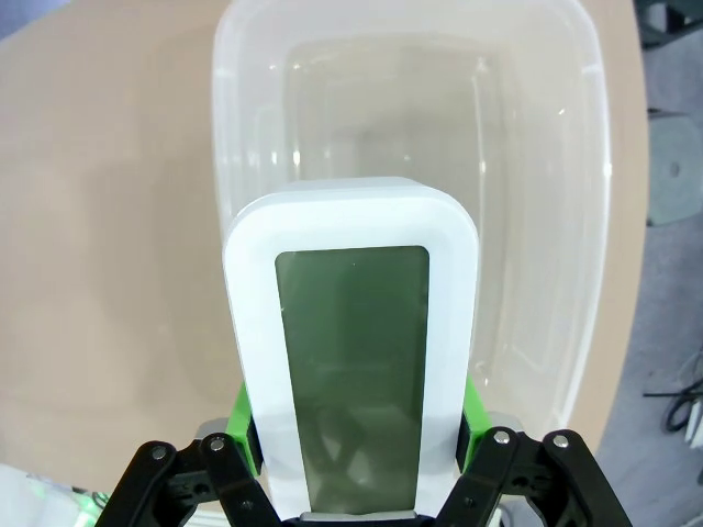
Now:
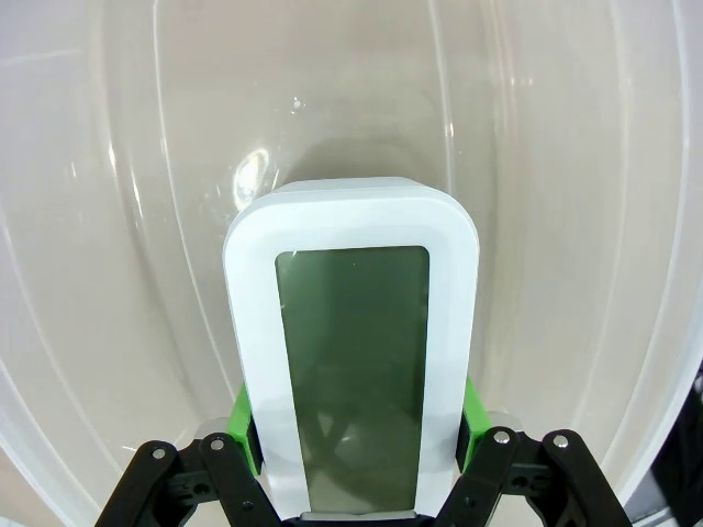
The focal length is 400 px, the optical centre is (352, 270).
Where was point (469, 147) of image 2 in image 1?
[491, 186]
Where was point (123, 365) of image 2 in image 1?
hidden
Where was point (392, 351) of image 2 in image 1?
moved
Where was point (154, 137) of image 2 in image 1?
[321, 167]
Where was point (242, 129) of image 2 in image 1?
[374, 168]
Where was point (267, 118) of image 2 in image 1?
[388, 164]
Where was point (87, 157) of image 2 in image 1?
[270, 172]
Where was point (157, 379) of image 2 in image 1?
hidden
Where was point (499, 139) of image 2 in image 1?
[507, 182]
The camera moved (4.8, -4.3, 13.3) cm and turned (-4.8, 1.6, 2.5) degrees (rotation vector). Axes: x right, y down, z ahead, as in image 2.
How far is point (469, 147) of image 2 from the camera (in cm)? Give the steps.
In image 1: (491, 186)
Lens distortion: too large to triangulate
Depth ≈ 15.1 cm
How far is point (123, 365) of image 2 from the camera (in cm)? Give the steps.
In image 1: hidden, so can't triangulate
Depth ≈ 19.6 cm
